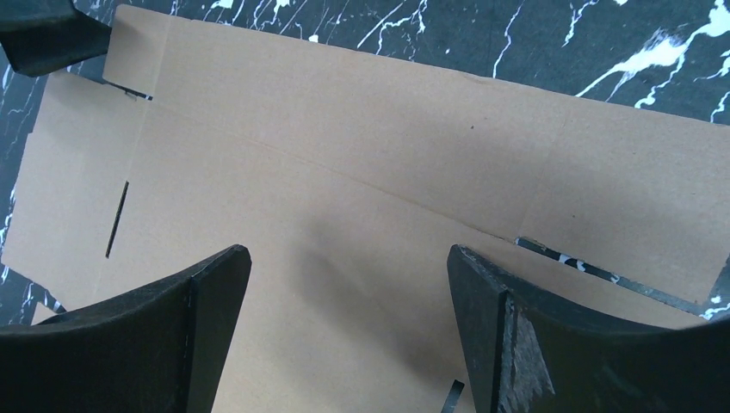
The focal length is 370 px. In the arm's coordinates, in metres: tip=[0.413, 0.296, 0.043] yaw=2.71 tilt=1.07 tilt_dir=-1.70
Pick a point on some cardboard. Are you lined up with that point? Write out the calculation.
Cardboard: pixel (345, 159)
Spot straight below the gripper: (374, 254)
Offset right in the picture ≈ -0.014 m
Offset up in the picture ≈ 0.045 m
Picture right, in the arm's axes = (cos(yaw), sin(yaw)) = (cos(2.71), sin(2.71)) = (-0.908, 0.418)
Picture up, in the arm's axes = (-sin(yaw), cos(yaw)) = (-0.418, -0.908)
Move = offset right × picture right + offset up × picture up = -0.014 × (-0.908, 0.418) + 0.045 × (-0.418, -0.908) = (-0.006, -0.047) m
New position = tip + move = (0.413, 0.296) + (-0.006, -0.047) = (0.407, 0.249) m
Distance to move = √((-0.006)² + (-0.047)²) = 0.047 m
Lined up (within 0.02 m)? 0.047 ≥ 0.02, so no
